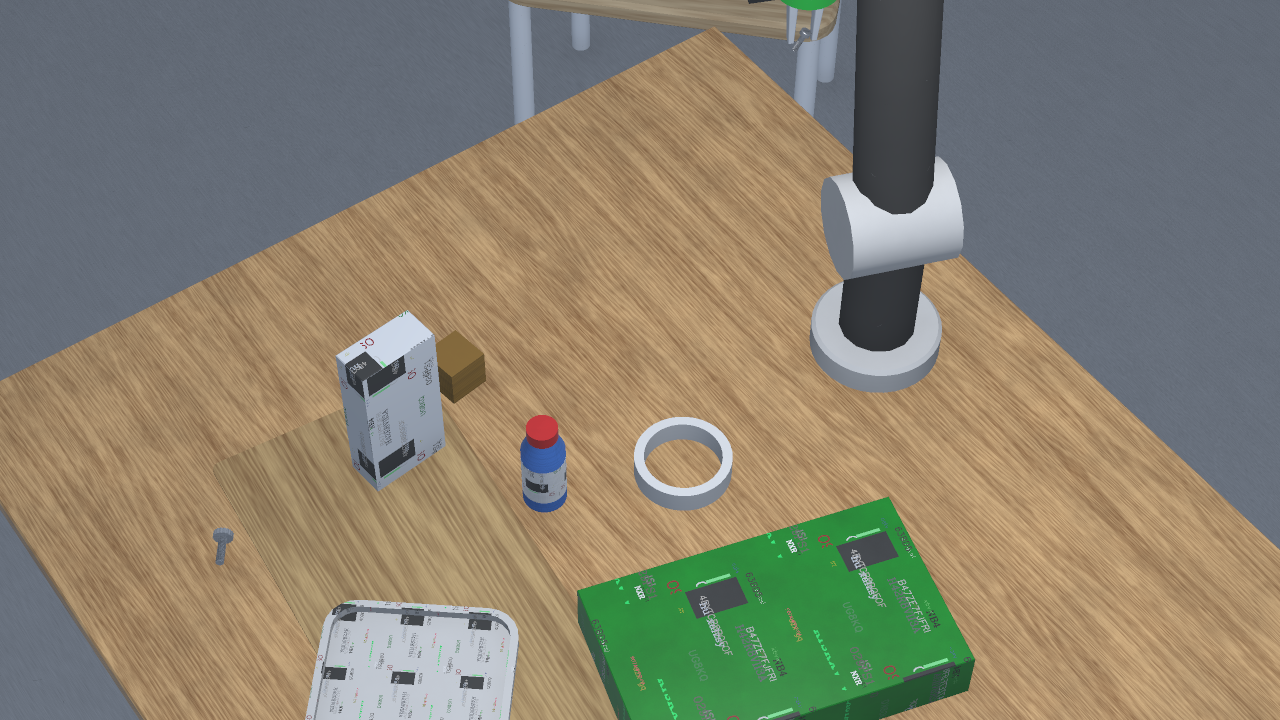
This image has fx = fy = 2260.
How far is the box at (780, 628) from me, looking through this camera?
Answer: 6.6ft
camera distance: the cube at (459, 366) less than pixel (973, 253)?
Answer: Yep
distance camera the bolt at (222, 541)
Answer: 7.0ft
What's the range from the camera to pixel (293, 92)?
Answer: 11.2ft
